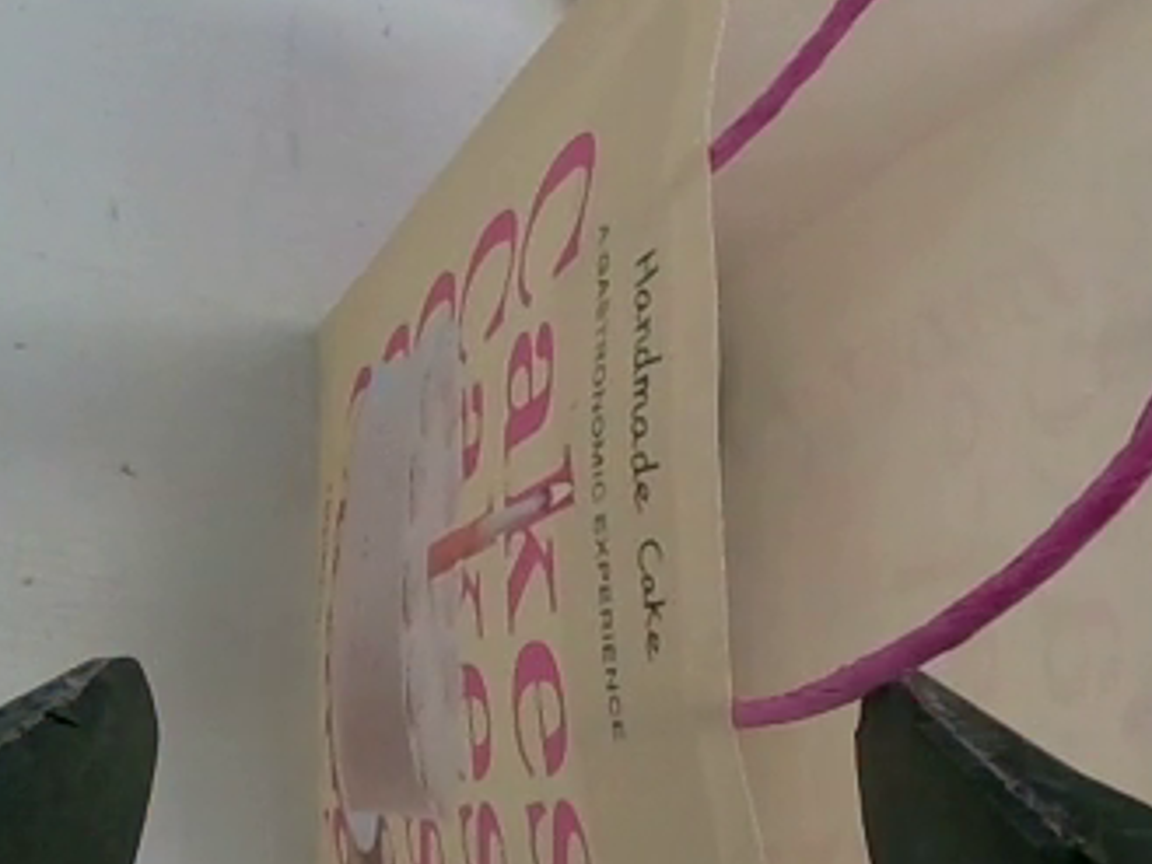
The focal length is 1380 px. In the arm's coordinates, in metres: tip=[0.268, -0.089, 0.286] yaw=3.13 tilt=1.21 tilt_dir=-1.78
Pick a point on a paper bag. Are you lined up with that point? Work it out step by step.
Paper bag: pixel (779, 397)
Where the gripper would land if lowered straight down: (86, 832)
Gap right in the picture ≈ 0.152 m
Gap up in the picture ≈ 0.115 m
Picture right, in the arm's axes = (cos(yaw), sin(yaw)) = (cos(3.13), sin(3.13)) = (-1.000, 0.012)
Picture up, in the arm's axes = (-sin(yaw), cos(yaw)) = (-0.012, -1.000)
Move = gap right × picture right + gap up × picture up = 0.152 × (-1.000, 0.012) + 0.115 × (-0.012, -1.000) = (-0.153, -0.113) m
Target = tip + move = (0.268, -0.089) + (-0.153, -0.113) = (0.115, -0.202) m
Length of the move = √((-0.153)² + (-0.113)²) = 0.190 m
Lined up (within 0.02 m)? 0.190 ≥ 0.02, so no
